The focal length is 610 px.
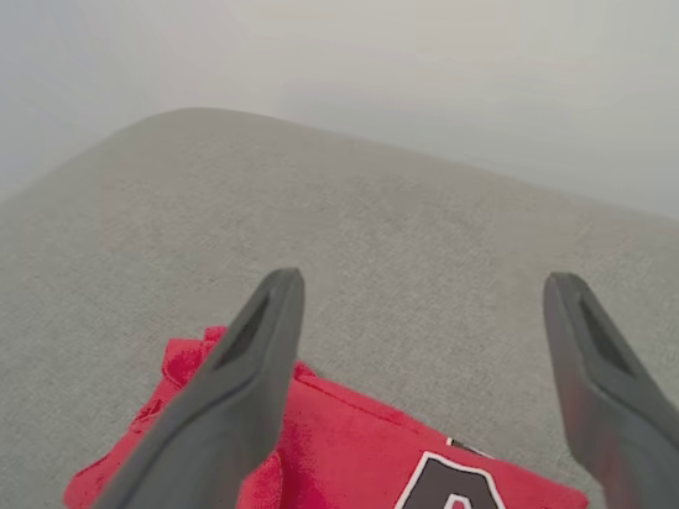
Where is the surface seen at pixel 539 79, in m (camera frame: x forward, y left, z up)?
(0.592, -0.207, 0.178)

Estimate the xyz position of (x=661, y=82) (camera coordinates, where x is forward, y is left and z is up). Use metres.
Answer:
(0.520, -0.299, 0.158)

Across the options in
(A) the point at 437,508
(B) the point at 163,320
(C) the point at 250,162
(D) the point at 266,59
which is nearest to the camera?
(A) the point at 437,508

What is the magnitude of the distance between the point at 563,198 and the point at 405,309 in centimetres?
16.0

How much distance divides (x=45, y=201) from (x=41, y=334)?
0.19 m

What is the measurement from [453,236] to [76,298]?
277mm

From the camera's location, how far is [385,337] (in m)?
0.38

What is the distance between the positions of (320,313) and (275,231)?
100 millimetres

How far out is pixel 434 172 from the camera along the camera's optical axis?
0.50 meters

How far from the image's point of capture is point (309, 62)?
2.408 feet

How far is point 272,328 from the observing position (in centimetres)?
9.5

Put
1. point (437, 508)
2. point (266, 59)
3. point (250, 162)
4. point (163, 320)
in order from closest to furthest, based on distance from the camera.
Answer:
point (437, 508), point (163, 320), point (250, 162), point (266, 59)

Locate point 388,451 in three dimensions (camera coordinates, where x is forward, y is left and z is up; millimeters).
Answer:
(294, -25, -91)

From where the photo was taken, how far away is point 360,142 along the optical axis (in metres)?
0.56

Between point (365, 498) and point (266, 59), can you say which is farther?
point (266, 59)

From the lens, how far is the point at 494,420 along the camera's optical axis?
0.32m

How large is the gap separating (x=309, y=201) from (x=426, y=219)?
0.10 m

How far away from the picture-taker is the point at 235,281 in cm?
44.2

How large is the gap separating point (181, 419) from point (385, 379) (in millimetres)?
281

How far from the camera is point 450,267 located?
1.343 ft

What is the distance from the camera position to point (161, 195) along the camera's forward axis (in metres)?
0.56

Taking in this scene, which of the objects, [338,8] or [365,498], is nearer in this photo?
[365,498]

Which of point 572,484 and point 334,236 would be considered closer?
point 572,484
